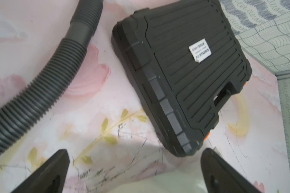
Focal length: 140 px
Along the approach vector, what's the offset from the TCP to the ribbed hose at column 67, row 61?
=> roughly 149mm
